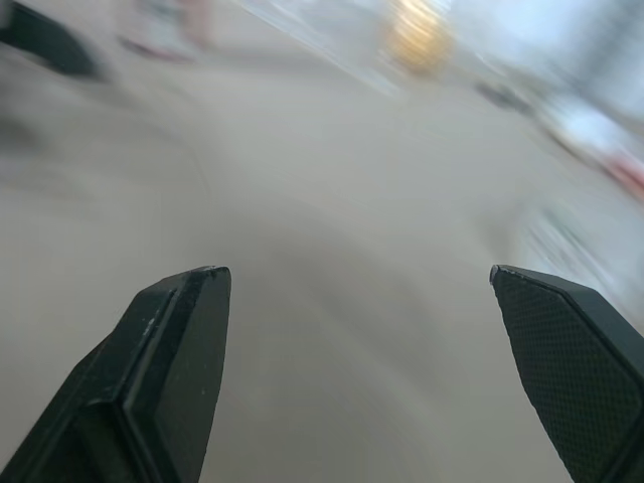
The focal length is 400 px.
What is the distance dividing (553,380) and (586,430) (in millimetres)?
11

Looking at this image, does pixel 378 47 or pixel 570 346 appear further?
pixel 378 47

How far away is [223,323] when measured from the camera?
0.093m

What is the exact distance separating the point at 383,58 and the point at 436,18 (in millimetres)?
72

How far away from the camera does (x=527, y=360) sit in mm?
86

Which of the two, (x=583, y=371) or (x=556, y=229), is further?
(x=556, y=229)

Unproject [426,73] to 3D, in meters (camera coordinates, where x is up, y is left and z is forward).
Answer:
(0.207, -0.127, 0.482)

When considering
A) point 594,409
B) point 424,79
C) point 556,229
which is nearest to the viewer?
point 594,409

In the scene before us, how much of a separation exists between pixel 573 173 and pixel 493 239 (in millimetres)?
191

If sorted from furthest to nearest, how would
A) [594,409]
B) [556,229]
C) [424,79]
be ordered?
[424,79]
[556,229]
[594,409]

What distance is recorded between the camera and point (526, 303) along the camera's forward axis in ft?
0.284

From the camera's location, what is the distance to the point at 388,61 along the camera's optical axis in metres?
0.469

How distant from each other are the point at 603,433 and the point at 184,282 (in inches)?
3.06

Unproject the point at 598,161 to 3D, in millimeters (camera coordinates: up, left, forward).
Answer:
(84, -285, 403)

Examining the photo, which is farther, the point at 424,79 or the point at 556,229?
the point at 424,79

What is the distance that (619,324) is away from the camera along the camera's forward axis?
0.221 ft

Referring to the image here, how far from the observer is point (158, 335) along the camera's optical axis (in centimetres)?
6.3

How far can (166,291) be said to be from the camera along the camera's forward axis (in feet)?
0.246

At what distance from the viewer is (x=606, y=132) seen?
1.374 ft

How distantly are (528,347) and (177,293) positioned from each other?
7.4 centimetres

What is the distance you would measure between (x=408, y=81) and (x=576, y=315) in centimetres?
43.5

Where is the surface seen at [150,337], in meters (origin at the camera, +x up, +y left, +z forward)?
(-0.015, 0.027, 0.063)

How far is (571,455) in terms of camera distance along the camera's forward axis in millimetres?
70
